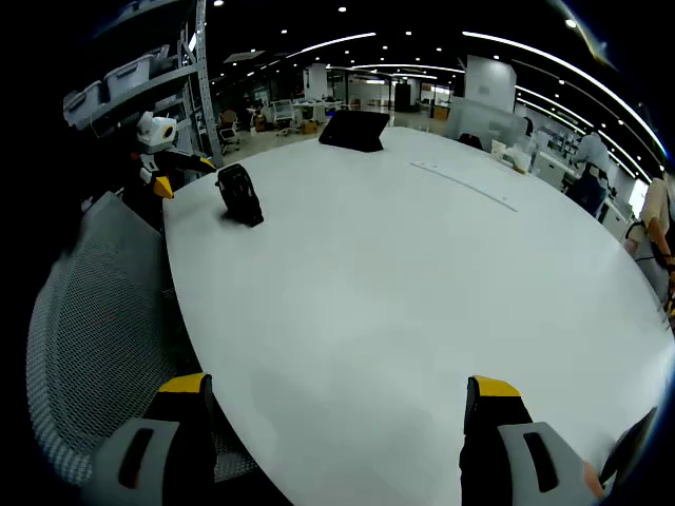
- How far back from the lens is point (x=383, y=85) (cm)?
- 415.4 centimetres
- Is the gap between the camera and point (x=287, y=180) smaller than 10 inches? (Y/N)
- N
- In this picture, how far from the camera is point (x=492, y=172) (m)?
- 0.486 metres
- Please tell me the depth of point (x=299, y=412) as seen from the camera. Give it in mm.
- 144 millimetres
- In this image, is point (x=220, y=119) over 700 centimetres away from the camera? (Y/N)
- N
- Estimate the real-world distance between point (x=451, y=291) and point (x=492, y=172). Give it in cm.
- 50.5 centimetres
